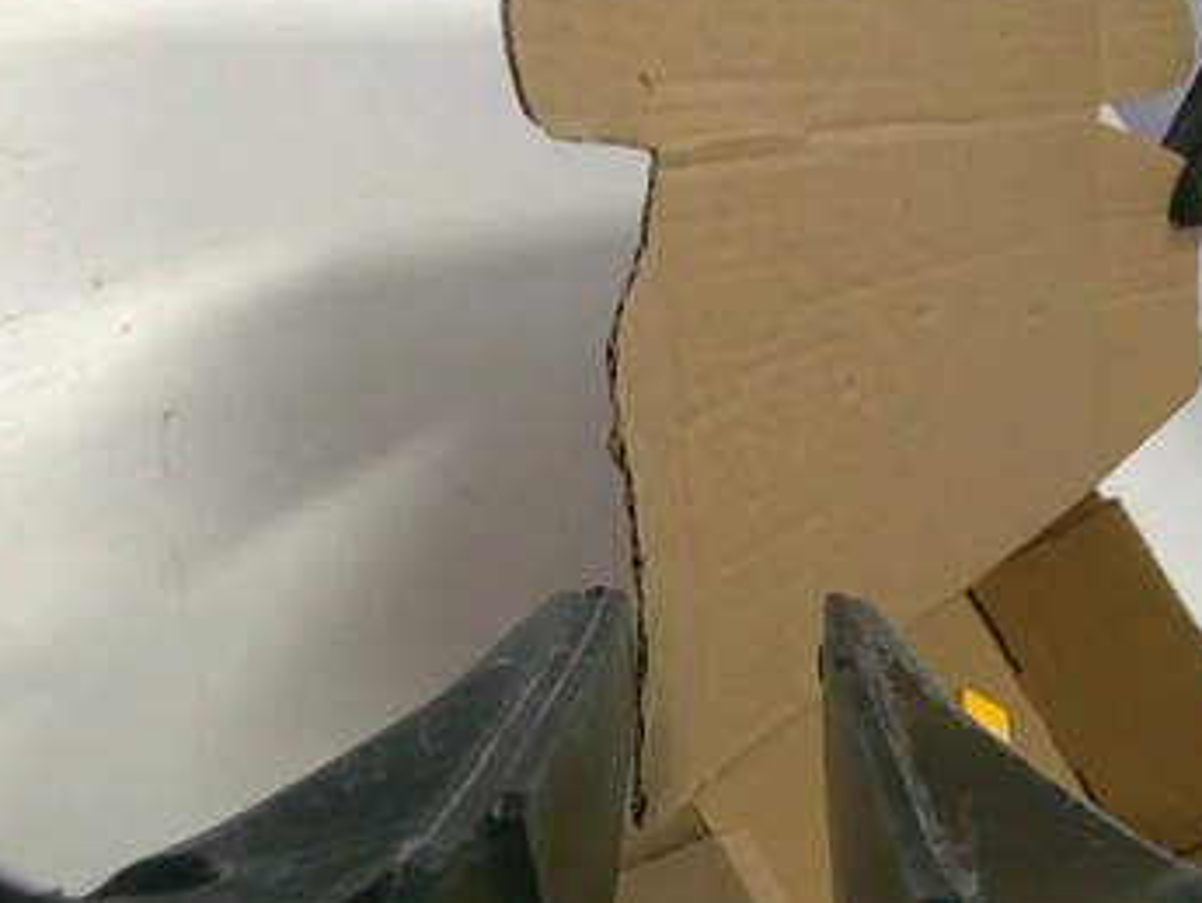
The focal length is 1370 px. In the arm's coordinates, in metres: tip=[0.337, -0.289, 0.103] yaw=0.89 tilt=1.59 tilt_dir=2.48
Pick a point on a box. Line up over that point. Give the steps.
Box: at (907, 312)
Where the gripper would land: (295, 877)
Error right in the picture ≈ 0.046 m
Error up in the picture ≈ 0.089 m
Picture right, in the arm's axes = (cos(yaw), sin(yaw)) = (cos(0.89), sin(0.89)) = (0.629, 0.777)
Picture up, in the arm's axes = (-sin(yaw), cos(yaw)) = (-0.777, 0.629)
Move = error right × picture right + error up × picture up = 0.046 × (0.629, 0.777) + 0.089 × (-0.777, 0.629) = (-0.040, 0.092) m
Goal = tip + move = (0.337, -0.289) + (-0.040, 0.092) = (0.297, -0.197) m
Distance to move = √((-0.040)² + 0.092²) = 0.100 m
Lined up before the move (within 0.02 m)? 0.100 ≥ 0.02, so no
